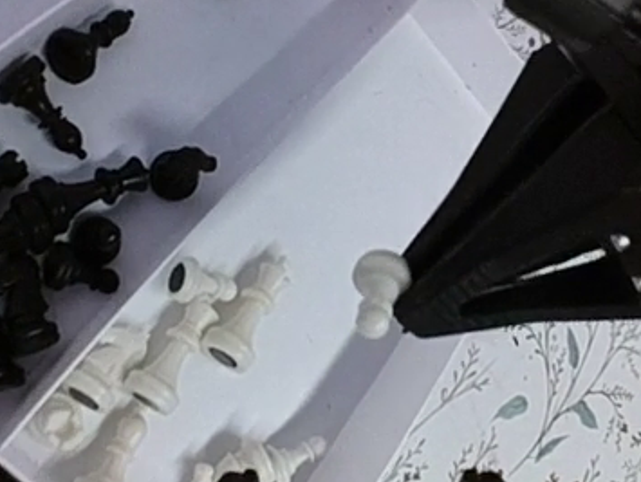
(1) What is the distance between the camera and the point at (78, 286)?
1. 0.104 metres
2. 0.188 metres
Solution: 2
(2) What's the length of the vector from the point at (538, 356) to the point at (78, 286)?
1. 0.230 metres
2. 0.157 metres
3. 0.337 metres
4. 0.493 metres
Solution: 1
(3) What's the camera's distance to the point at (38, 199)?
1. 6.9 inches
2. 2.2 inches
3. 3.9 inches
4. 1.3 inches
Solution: 1
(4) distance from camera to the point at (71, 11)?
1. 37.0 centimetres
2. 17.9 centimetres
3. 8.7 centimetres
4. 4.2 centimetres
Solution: 2
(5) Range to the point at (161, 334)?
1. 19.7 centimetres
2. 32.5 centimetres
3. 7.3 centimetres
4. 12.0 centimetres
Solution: 1
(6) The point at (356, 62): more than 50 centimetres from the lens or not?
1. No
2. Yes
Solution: 1
